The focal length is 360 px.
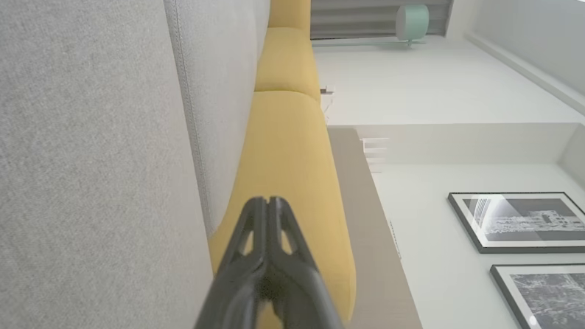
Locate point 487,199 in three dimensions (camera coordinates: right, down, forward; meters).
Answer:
(1.028, 0.187, 1.968)

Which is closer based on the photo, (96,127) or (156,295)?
(96,127)

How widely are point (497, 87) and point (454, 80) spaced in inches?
11.08

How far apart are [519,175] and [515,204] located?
1.154 feet

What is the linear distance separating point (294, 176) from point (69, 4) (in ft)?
3.109

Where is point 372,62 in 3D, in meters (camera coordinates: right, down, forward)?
(0.666, -0.855, 3.114)

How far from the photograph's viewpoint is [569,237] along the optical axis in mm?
1740

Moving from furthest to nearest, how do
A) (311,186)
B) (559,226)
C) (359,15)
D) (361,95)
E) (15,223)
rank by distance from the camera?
(359,15) > (361,95) > (559,226) > (311,186) > (15,223)

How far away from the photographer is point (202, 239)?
1.660ft

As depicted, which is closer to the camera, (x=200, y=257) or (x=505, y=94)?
(x=200, y=257)

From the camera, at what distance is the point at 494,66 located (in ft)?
9.886

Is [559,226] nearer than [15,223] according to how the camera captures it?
No

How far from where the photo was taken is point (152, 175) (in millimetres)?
306

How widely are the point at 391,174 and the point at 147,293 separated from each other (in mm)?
2051

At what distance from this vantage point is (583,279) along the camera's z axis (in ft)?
5.024

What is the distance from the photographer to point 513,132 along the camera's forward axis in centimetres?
219.0

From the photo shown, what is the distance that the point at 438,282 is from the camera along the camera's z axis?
154.7 centimetres

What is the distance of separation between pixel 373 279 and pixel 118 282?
1078 millimetres

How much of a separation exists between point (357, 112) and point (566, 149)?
1.261 metres

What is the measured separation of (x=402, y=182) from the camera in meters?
2.136

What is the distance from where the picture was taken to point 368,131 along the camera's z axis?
216.0 cm

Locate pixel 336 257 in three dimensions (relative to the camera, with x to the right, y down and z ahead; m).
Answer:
(0.107, 0.228, 0.888)

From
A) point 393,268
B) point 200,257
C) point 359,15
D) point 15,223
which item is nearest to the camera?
point 15,223
